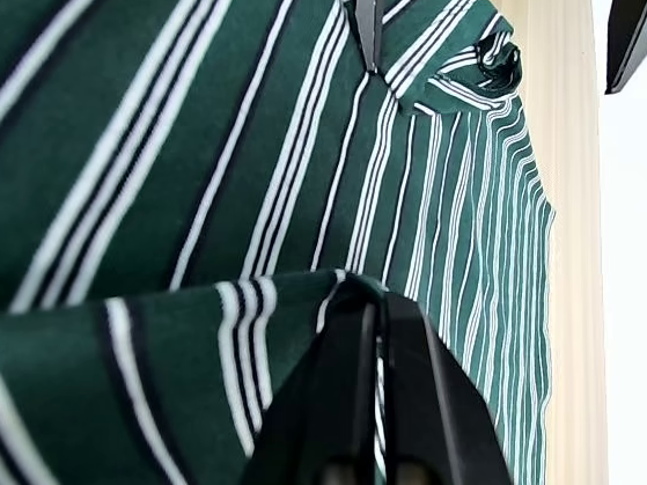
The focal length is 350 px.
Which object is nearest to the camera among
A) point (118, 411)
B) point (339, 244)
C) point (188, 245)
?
point (118, 411)

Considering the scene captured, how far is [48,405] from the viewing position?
69 mm

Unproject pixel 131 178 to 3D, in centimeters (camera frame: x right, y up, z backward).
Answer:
(-5.0, 1.6, -9.6)

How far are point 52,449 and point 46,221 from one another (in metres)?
0.048

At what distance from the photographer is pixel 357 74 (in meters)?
0.167

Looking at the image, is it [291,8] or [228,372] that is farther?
[291,8]

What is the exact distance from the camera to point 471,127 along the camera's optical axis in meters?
0.249

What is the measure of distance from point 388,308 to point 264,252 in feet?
0.180

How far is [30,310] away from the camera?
78mm

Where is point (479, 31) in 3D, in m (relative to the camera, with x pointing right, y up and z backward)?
(0.089, 0.120, -0.207)

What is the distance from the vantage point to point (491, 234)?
0.900ft

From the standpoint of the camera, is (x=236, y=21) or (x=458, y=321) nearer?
(x=236, y=21)

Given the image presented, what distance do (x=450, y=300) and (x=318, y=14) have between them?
0.550 ft

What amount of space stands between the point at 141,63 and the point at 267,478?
102mm

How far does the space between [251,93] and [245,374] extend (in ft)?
0.297

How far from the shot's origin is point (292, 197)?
0.133m

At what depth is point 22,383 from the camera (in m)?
0.067

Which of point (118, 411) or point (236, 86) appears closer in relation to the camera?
point (118, 411)

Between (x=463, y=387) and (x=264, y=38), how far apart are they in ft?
0.411

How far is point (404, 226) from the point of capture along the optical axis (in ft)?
0.611

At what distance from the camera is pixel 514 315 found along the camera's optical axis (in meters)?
0.299

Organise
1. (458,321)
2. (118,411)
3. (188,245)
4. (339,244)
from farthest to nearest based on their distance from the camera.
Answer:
(458,321) > (339,244) > (188,245) > (118,411)

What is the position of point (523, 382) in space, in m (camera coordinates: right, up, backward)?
(0.184, -0.129, -0.304)
